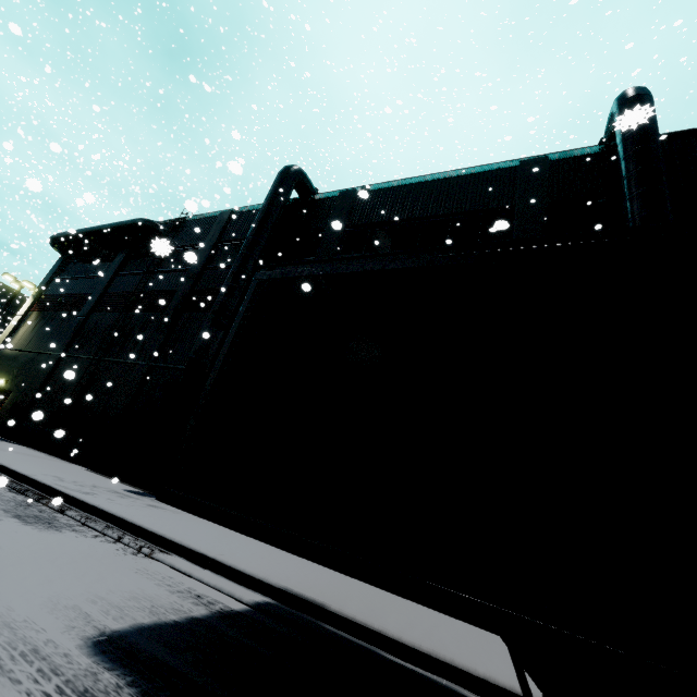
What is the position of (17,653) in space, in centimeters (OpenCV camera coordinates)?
(-242, 224, 256)

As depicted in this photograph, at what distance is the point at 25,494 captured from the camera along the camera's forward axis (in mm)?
7738

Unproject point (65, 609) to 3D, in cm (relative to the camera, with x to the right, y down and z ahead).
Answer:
(-274, 253, 338)

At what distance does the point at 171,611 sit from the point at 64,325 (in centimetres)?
2422

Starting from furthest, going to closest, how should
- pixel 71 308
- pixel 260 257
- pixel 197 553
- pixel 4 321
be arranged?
pixel 4 321 > pixel 71 308 > pixel 260 257 > pixel 197 553

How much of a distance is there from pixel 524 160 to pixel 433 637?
601 inches

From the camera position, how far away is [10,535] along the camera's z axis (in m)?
5.00

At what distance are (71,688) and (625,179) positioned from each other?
14.0 m

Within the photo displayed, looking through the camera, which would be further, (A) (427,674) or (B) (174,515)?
(B) (174,515)

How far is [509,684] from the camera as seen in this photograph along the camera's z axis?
382 cm

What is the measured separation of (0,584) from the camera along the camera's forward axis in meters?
3.51

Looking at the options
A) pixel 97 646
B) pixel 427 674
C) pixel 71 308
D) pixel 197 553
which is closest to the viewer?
pixel 97 646

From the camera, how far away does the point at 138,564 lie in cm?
530

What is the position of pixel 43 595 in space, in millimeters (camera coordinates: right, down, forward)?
(-3094, 2498, 3529)

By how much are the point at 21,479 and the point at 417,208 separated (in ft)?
51.3

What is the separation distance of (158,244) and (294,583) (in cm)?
547

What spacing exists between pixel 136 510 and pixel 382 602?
598 cm

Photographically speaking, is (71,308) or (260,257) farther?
(71,308)

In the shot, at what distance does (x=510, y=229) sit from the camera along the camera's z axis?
12.6 m

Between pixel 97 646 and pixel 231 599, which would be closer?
pixel 97 646

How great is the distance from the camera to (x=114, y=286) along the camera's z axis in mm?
21719

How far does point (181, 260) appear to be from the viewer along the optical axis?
20406mm

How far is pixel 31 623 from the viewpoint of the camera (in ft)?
9.80
